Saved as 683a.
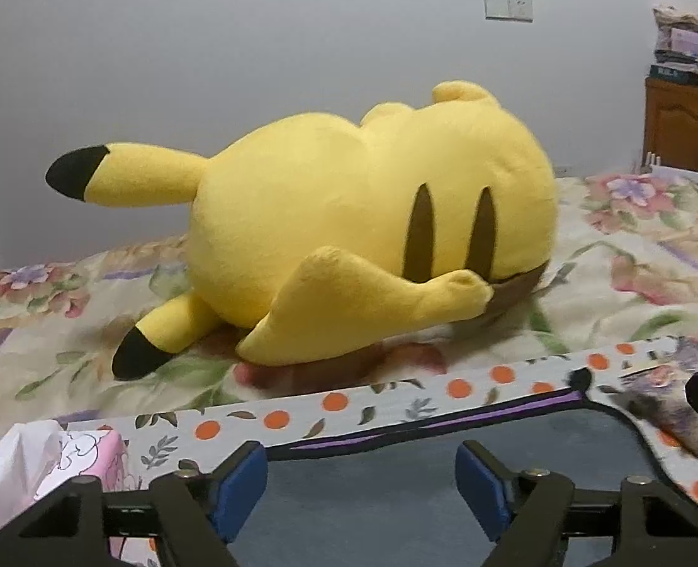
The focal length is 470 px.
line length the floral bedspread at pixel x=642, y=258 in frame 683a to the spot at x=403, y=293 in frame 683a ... 43.9 centimeters
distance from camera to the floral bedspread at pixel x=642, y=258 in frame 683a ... 58.5 centimeters
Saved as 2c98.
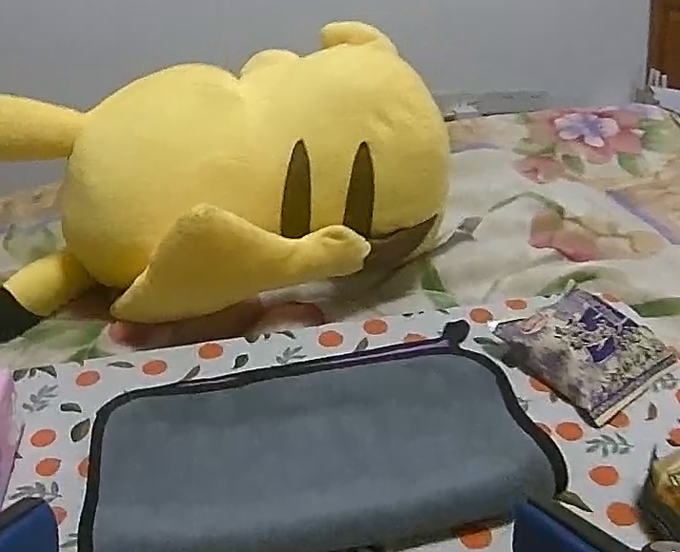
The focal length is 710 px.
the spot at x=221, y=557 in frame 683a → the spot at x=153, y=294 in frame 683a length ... 61.1 centimeters
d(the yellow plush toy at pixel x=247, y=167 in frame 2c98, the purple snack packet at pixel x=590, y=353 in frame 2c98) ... 34.1 centimeters
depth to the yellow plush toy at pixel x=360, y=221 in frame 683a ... 41.7 centimeters
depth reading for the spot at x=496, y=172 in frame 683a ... 42.0 centimeters
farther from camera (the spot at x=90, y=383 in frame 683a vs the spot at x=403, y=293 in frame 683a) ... The spot at x=90, y=383 in frame 683a
